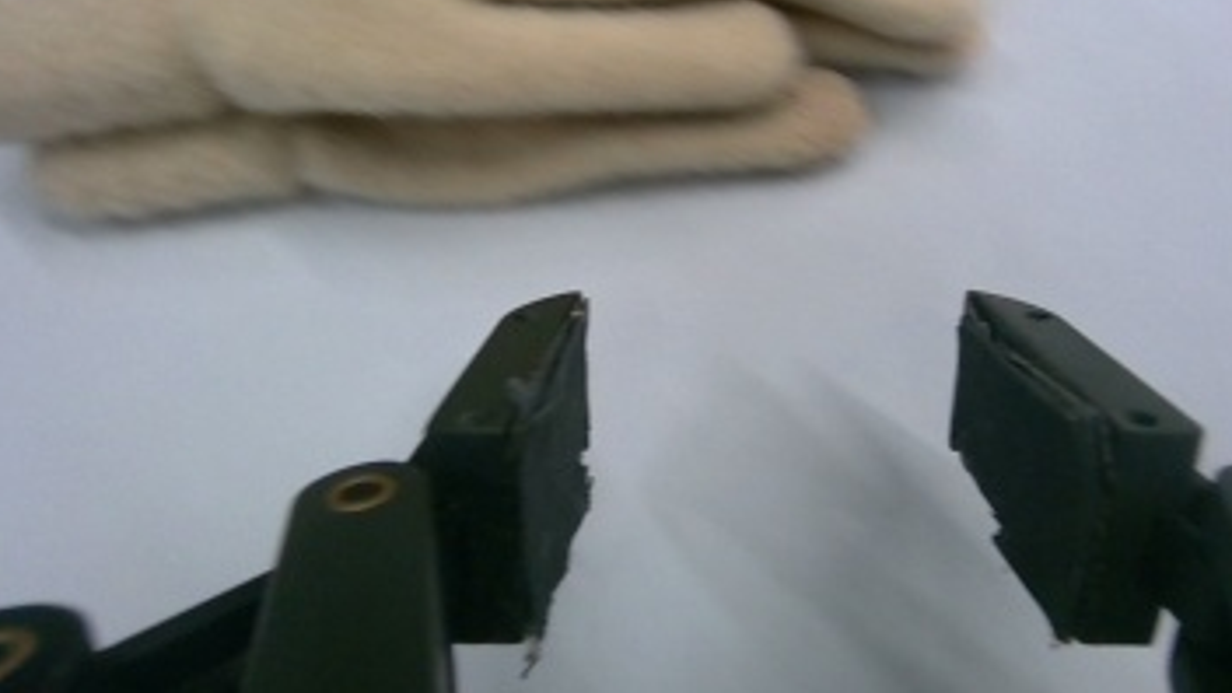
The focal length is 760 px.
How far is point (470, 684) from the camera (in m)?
0.10
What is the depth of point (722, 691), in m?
0.11
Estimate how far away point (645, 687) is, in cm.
10.8
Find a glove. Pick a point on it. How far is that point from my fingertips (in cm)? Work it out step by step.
Where the fingertips would meet: at (768, 366), depth ≈ 11.2 cm
Glove: at (243, 159), depth ≈ 15.0 cm
Ahead = object depth - fingertip depth = 15.0 - 11.2 = 3.8 cm
Right of the fingertips ≈ -10.1 cm
Down from the fingertips ≈ -3.8 cm
Straight-line distance = √(ahead² + right² + down²) = √(3.8² + (-10.1)² + (-3.8)²) = 11.4 cm
